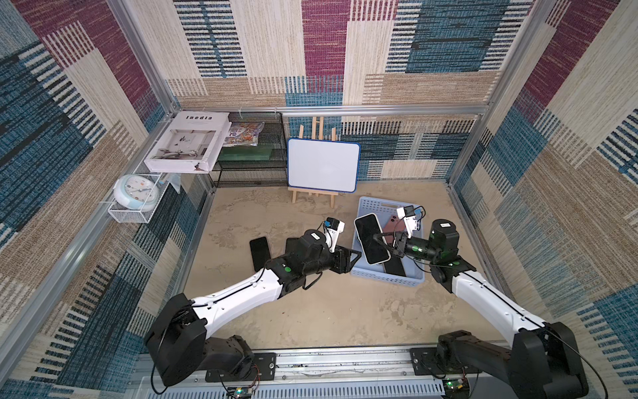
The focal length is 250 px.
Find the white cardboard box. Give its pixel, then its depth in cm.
(192, 141), 76.6 cm
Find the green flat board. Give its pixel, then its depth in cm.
(264, 152), 102.9 cm
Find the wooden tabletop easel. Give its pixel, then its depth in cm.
(320, 120), 98.7 cm
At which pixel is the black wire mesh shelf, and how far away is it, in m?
(264, 165), 1.170 m
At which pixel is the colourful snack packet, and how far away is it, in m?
(246, 134), 0.858 m
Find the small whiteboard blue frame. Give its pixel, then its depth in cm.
(331, 159), 139.2 cm
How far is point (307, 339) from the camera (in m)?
0.80
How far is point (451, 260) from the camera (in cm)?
64.2
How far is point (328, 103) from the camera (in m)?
0.96
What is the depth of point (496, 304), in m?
0.50
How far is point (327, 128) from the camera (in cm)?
104.8
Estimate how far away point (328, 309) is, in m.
0.86
